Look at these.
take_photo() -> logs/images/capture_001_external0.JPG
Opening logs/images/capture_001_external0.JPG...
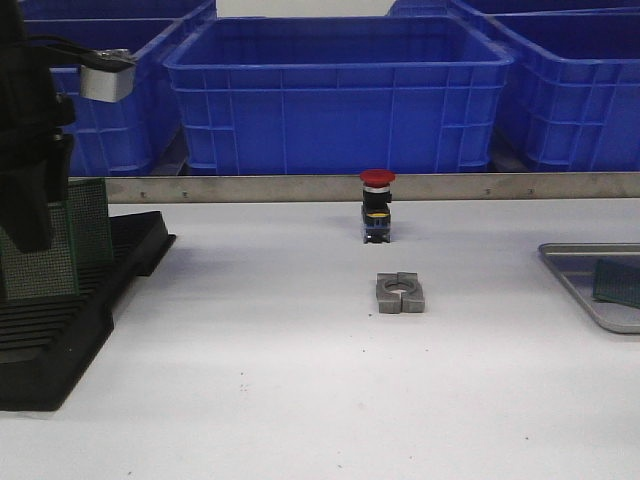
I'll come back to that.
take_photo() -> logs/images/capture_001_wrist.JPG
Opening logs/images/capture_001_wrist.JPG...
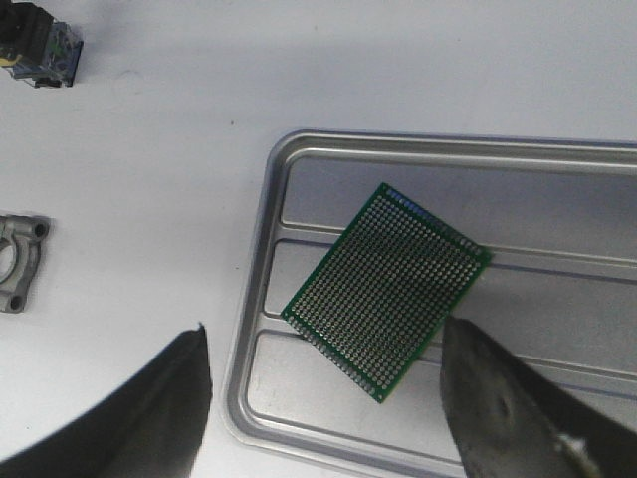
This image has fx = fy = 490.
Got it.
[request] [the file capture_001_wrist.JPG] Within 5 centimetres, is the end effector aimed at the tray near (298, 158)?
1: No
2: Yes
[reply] 2
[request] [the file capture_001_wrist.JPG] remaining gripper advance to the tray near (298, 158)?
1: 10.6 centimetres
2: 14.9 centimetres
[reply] 2
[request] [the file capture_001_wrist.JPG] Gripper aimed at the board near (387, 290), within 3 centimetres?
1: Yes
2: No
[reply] 2
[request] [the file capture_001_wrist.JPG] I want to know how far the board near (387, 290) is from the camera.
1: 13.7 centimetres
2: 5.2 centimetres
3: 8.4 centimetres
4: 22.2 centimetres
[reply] 4
